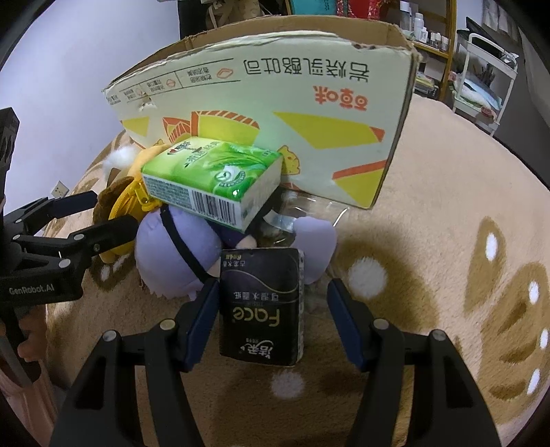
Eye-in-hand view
Which is farther from the spot the photo was taken from, the patterned rug @ (447,206) or the black tissue pack @ (263,306)? Tell me briefly.
It would be the patterned rug.
For the log: distance between the patterned rug @ (447,206) and the purple plush @ (172,254)? Tell me briefly.
Close to 20.6 cm.
Could you estimate how far the green tissue pack @ (213,179) is from the camera? Tell me briefly.
Roughly 9.7 cm.
What's the z-distance of the purple plush @ (172,254) from the camera? Tell me briefly.
11.4 cm, roughly.
What is the direct line distance between the black tissue pack @ (263,306) and the green tissue pack @ (213,179)? Tell me briefly.
Close to 6.8 cm.
